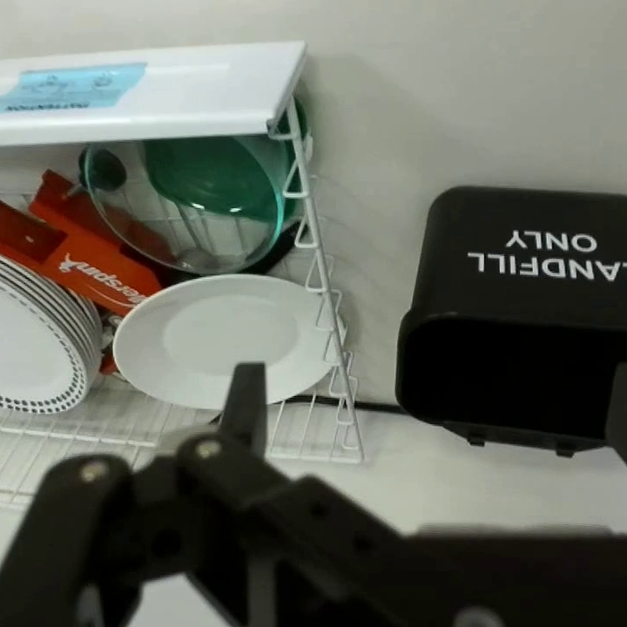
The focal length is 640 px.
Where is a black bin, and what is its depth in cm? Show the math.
Position in the image: (542, 218)
Edge pixels: (550, 448), (564, 192)
Size in pixels = √((564 - 550)² + (448 - 192)²) = 256 px
True size ≈ 19.8 cm
Depth = focal length · true size / size in pixels = 640 · 19.8 / 256 = 49.5 cm
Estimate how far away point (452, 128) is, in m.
0.483
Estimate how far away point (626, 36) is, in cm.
41.5
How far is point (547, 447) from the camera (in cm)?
50.2
